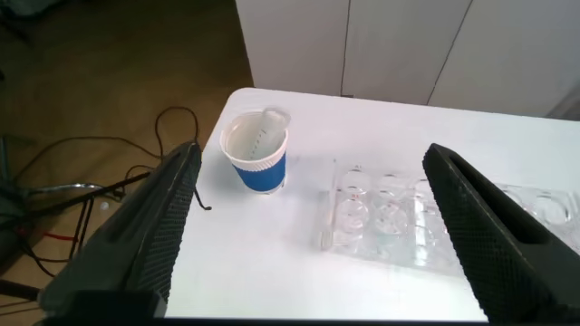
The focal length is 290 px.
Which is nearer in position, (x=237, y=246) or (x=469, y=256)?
(x=469, y=256)

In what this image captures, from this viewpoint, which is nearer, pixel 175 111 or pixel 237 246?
pixel 237 246

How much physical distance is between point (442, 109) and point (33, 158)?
1.883 meters

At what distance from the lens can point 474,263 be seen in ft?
0.281

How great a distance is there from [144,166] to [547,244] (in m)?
1.531

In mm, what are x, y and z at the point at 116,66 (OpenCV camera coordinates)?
(-1091, -619, 1886)

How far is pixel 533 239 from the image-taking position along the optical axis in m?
0.075

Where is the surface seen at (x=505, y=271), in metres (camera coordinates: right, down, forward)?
(0.056, 0.028, 0.073)

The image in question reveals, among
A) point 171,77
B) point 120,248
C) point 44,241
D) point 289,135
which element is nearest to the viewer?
point 120,248

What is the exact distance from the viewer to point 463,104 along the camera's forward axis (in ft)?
3.935

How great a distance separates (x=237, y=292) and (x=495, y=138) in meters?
0.396

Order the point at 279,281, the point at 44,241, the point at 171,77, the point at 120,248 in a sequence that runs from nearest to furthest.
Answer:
the point at 120,248 → the point at 279,281 → the point at 44,241 → the point at 171,77

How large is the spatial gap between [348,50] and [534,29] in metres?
0.588

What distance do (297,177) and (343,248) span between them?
0.368ft

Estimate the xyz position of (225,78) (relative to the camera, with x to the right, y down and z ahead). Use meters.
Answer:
(-0.348, -0.491, 1.718)

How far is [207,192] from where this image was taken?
40.0 cm

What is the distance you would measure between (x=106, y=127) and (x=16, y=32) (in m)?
1.492

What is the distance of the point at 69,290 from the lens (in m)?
0.062

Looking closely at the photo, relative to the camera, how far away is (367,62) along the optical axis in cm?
123.4

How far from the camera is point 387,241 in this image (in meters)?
0.305

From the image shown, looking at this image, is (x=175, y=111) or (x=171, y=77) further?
(x=171, y=77)

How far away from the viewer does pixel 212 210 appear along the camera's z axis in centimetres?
38.4

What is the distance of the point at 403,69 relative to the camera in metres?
1.228
